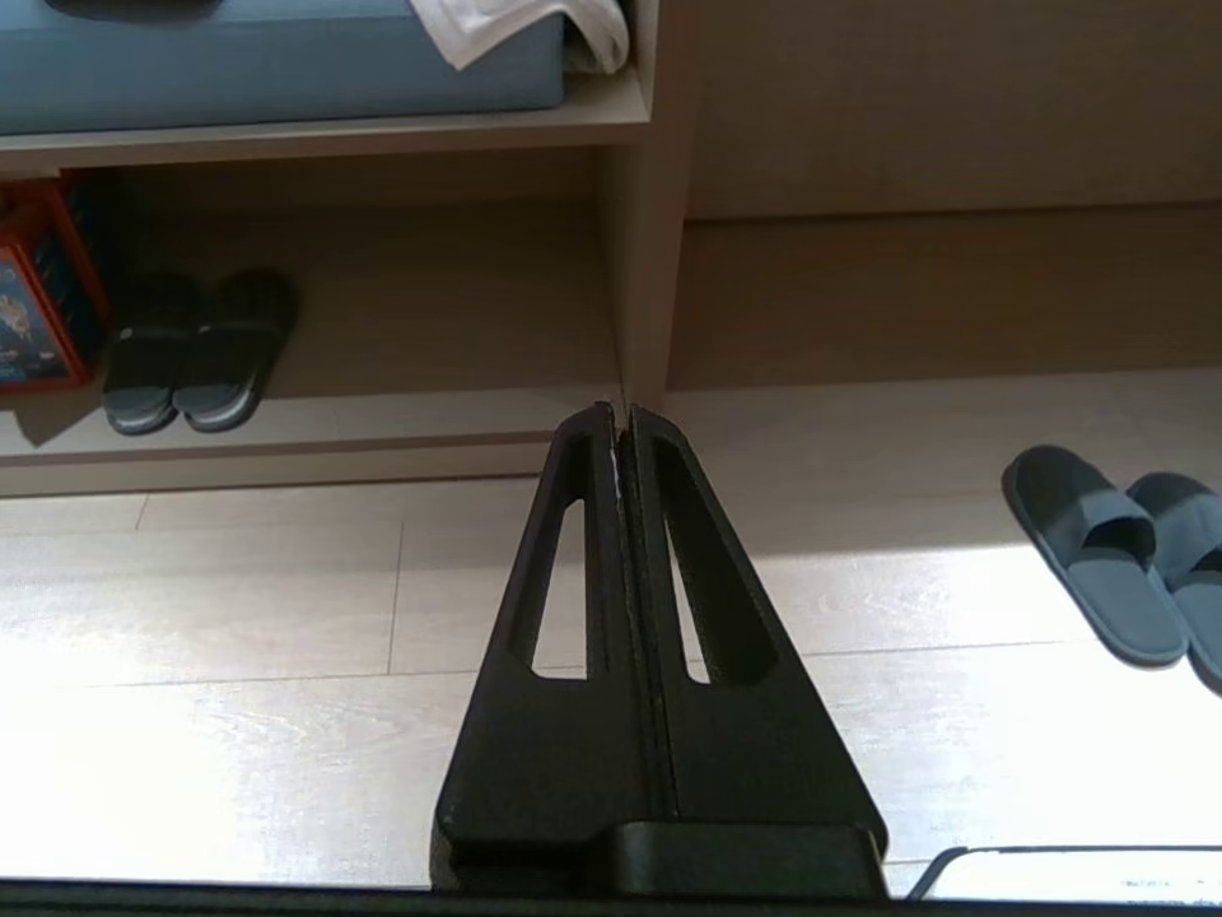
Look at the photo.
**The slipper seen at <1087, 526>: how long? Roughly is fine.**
Approx. 0.26 m.

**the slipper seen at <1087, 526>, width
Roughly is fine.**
Approx. 0.11 m.

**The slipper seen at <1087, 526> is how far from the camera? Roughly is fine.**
Approx. 0.84 m.

